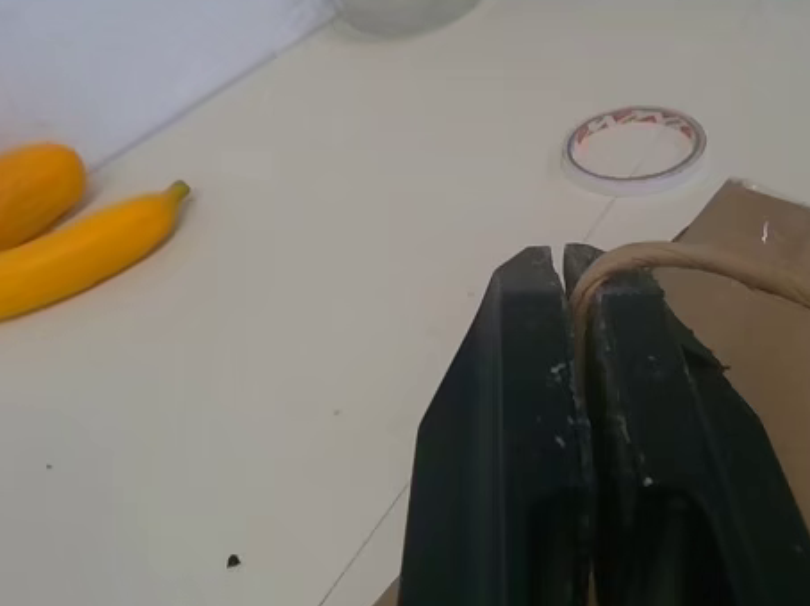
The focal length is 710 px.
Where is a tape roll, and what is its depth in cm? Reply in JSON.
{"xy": [607, 184], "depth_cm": 41.9}
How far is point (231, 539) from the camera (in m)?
0.286
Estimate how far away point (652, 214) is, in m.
0.398
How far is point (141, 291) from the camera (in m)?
0.432
